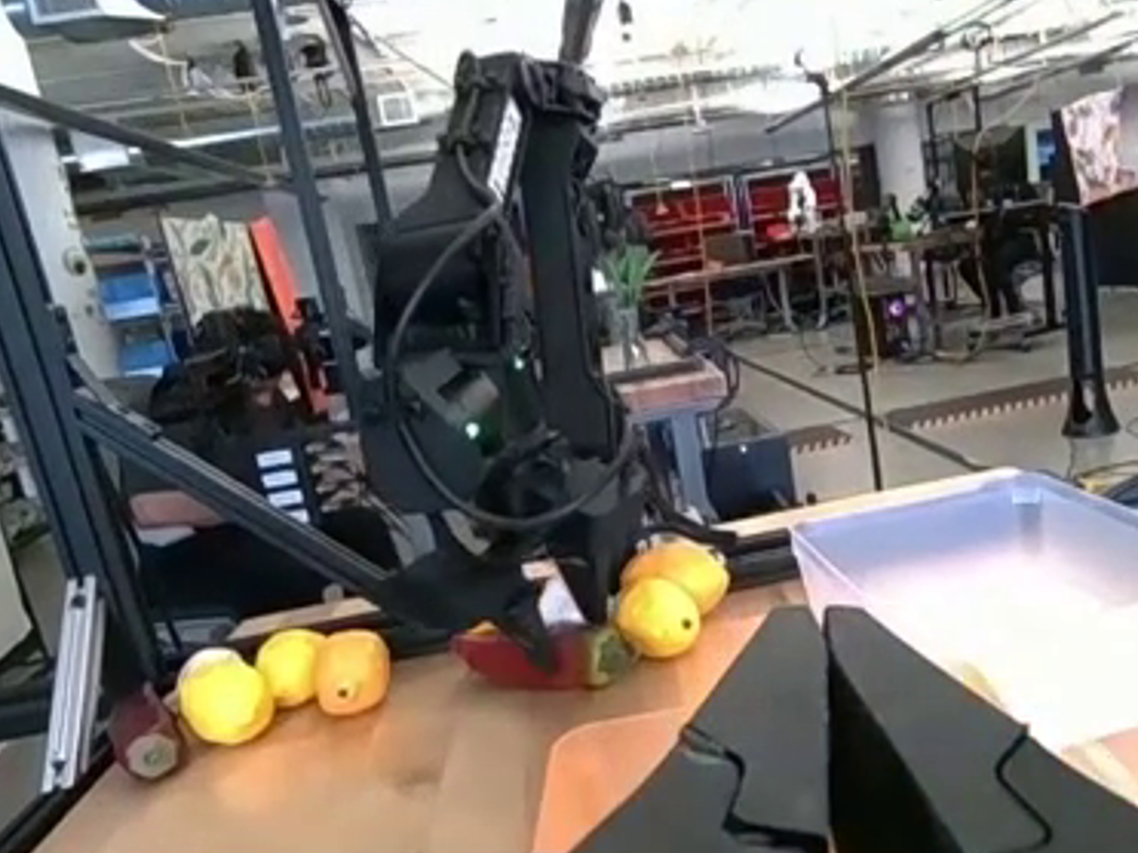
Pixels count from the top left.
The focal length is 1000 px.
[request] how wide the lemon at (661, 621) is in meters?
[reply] 0.056 metres.
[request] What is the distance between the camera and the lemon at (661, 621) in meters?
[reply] 0.664 metres.
